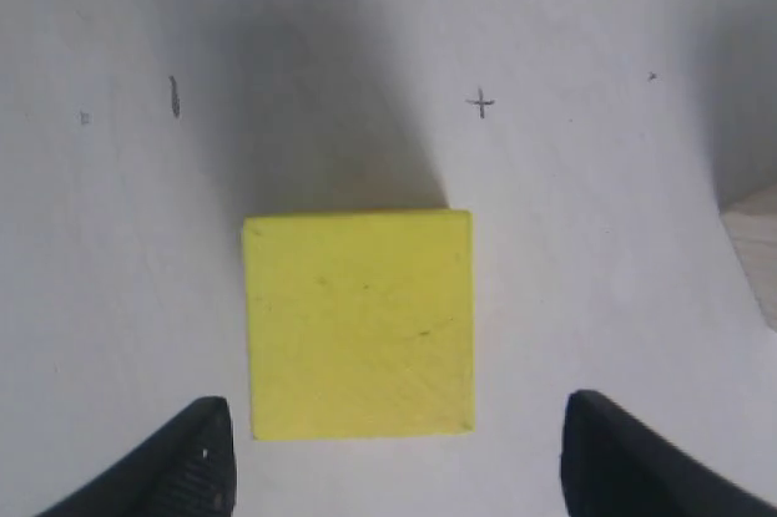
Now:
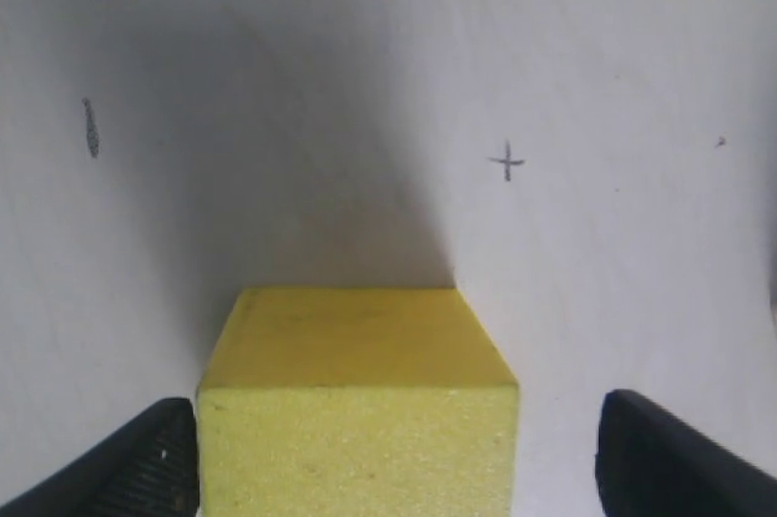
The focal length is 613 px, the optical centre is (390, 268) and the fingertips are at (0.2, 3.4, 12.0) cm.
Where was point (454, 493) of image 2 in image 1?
[429, 302]
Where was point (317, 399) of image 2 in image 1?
[326, 225]
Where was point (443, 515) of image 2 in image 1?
[422, 320]
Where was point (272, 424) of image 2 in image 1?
[295, 246]
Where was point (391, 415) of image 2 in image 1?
[380, 238]
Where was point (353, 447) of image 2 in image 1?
[353, 264]
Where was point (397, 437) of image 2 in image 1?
[384, 256]
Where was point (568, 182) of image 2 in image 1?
[531, 117]
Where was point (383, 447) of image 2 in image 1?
[375, 264]
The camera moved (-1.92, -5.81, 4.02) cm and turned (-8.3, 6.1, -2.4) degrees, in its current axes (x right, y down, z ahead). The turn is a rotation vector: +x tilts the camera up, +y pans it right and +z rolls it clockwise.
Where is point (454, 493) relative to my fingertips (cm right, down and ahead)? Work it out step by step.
Match in image 1: (429, 302)
Lens distortion: small
Corrected for the turn = (429, 302) rotated by (8.3, -6.1, 2.4) degrees = (364, 213)
Disparity in y = 213 - 493 = -280 px
Pixels from centre = 213 - 268 = -55 px
Depth = (focal length * move down - pixels from centre * move ahead) / disparity = (613 * (-5.81) - (-55) * 4.02) / (-280) = (-3561.53 - (-221.1)) / (-280) = -3340.43 / (-280) = 11.9 cm
Right of the camera = (x - centre x) * depth / focal length = (454 - 390) * 11.9 / 613 = 1.2 cm
Down from the camera = (y - centre y) * depth / focal length = (493 - 268) * 11.9 / 613 = 4.4 cm
Offset = (right, down, depth) - fingertips = (1.2, 4.4, 11.9) - (0.2, 3.4, 12.0) = (1.0, 1.0, -0.1) cm
Would the fingertips close on that exact spot? yes
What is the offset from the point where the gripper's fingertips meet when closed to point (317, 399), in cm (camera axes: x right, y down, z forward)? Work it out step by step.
Match in image 1: (326, 225)
Lens distortion: small
Corrected for the turn = (326, 225) rotated by (8.3, -6.1, 2.4) degrees = (261, 128)
Disparity in y = 128 - 399 = -271 px
Pixels from centre = 128 - 268 = -140 px
Depth = (focal length * move down - pixels from centre * move ahead) / disparity = (613 * (-5.81) - (-140) * 4.02) / (-271) = (-3561.53 - (-562.8)) / (-271) = -2998.73 / (-271) = 11.1 cm
Right of the camera = (x - centre x) * depth / focal length = (317 - 390) * 11.1 / 613 = -1.3 cm
Down from the camera = (y - centre y) * depth / focal length = (399 - 268) * 11.1 / 613 = 2.4 cm
Offset = (right, down, depth) - fingertips = (-1.3, 2.4, 11.1) - (0.2, 3.4, 12.0) = (-1.5, -1.0, -0.9) cm
Would the fingertips close on that exact spot? maybe
